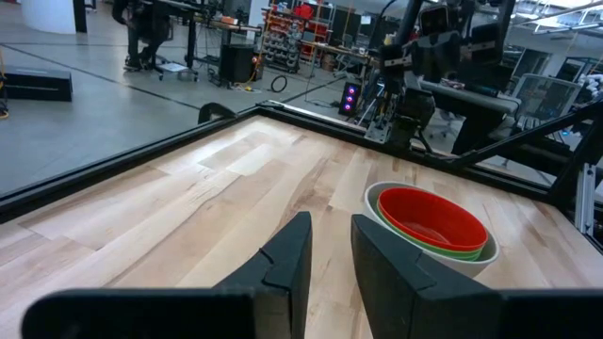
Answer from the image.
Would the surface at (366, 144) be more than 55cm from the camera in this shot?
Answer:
Yep
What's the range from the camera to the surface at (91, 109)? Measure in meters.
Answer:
Approximately 2.565m
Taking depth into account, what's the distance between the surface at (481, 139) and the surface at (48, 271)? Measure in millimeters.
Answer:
Approximately 1170mm
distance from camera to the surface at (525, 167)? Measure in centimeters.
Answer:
Approximately 85.8cm
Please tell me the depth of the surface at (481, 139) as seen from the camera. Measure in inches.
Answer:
Approximately 41.4in
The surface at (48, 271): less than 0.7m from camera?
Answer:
Yep
